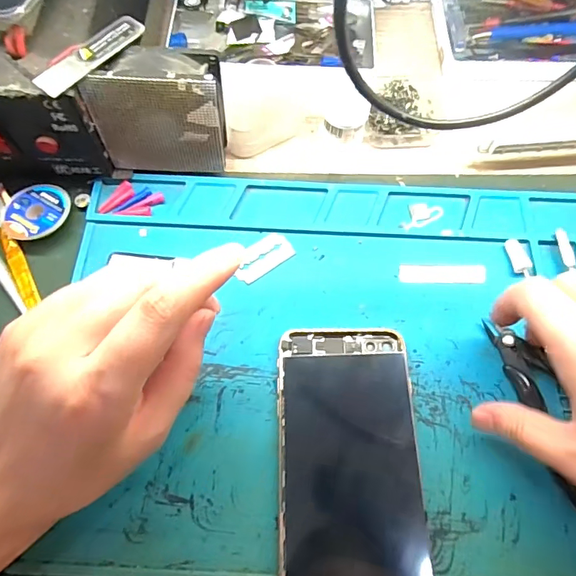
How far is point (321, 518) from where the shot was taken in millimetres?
481

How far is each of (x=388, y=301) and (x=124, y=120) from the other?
8.12 inches

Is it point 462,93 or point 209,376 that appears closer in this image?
point 209,376

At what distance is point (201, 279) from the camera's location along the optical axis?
0.181m

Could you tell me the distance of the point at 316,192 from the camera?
320 mm

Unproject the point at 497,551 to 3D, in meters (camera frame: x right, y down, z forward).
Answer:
(0.111, 0.139, 0.239)

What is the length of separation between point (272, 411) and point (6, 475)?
5.26 inches

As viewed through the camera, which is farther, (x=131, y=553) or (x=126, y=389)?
(x=131, y=553)

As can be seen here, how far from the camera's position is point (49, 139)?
27.2cm

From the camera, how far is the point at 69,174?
309mm

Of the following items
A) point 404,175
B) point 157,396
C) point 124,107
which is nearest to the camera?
point 157,396

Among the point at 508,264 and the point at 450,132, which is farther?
the point at 450,132

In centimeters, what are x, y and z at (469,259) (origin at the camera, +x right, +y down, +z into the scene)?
(12.4, -2.0, 30.3)

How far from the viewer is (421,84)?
36.3cm

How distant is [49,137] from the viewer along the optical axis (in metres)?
0.270

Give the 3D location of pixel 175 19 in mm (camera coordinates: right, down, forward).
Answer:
(-99, -236, 383)

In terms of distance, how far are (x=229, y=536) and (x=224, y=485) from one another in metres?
0.025

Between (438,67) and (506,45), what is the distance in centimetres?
7.3

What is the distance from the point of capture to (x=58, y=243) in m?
0.301

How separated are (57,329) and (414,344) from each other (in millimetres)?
203

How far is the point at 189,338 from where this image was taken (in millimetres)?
204

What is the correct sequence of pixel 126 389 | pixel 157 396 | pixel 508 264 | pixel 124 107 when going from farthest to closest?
pixel 508 264 → pixel 124 107 → pixel 157 396 → pixel 126 389

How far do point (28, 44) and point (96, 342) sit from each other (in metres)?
0.196
